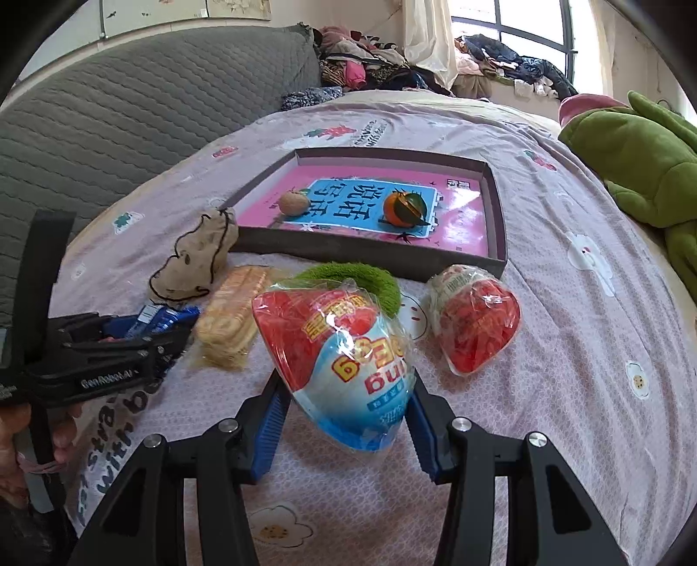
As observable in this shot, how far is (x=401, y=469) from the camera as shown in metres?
0.112

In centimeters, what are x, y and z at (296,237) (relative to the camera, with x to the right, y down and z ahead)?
(-4.2, -5.7, 22.2)

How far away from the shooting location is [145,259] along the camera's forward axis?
0.865ft

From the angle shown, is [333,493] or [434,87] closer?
[333,493]

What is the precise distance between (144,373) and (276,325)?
0.108 m

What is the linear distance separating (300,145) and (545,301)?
497 millimetres

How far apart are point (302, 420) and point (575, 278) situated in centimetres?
25.9

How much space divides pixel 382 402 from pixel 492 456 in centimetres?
4.0

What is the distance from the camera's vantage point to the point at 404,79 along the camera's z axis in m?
1.300

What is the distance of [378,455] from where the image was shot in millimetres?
118

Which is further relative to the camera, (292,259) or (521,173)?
(521,173)

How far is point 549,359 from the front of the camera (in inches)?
5.45

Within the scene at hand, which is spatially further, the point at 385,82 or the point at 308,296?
the point at 385,82

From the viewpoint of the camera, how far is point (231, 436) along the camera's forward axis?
7.0 centimetres

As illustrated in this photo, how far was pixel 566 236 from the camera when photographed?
222mm

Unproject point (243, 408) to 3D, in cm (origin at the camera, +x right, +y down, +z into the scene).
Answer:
(-3.7, 3.7, 8.6)

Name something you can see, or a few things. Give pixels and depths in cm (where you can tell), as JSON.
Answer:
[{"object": "shallow grey box", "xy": [370, 249], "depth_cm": 20.3}, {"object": "tangerine", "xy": [404, 208], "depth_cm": 22.6}, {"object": "green plush blanket", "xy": [640, 165]}, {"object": "walnut", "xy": [294, 202], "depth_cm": 27.4}]

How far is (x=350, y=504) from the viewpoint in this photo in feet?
0.330
